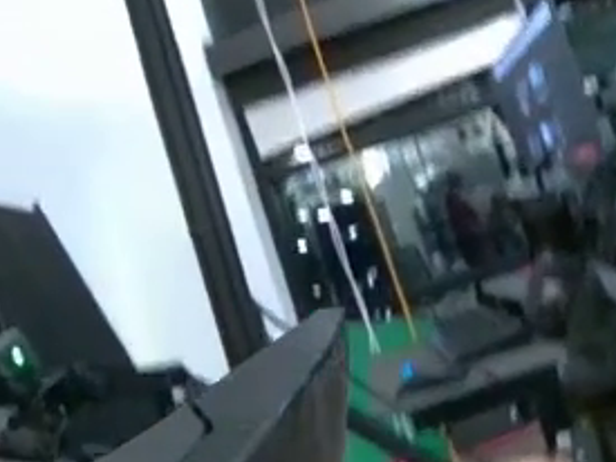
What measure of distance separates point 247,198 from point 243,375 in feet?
12.837

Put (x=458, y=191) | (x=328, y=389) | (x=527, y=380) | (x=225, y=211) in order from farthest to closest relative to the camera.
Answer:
(x=458, y=191)
(x=527, y=380)
(x=225, y=211)
(x=328, y=389)

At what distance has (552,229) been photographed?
24.75 inches

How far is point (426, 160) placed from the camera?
3773mm

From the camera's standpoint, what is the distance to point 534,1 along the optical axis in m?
3.490

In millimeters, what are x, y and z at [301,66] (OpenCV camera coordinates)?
(-20, -881, 3909)

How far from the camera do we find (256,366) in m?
0.087

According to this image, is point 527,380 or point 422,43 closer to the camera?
point 527,380

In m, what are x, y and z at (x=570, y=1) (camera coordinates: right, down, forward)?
(1.375, -1.210, 3.610)

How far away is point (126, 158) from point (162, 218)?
1.145ft

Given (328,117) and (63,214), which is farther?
(328,117)

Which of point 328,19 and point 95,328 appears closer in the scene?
point 95,328

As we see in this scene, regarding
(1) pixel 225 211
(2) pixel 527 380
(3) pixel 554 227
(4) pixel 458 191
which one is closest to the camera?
(3) pixel 554 227

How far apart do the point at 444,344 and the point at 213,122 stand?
9.124 ft

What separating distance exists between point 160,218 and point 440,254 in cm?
144.8

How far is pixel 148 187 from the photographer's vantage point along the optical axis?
387.5cm

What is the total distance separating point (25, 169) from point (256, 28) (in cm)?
135.6

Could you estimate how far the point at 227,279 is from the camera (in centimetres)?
80.8

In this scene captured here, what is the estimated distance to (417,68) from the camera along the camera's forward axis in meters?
3.715

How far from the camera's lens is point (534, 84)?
1.456 m

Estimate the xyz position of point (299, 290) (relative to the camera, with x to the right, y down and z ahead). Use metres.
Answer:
(-0.030, 0.322, 4.042)

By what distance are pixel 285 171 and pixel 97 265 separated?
1069 mm

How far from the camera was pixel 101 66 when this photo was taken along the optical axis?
3874mm
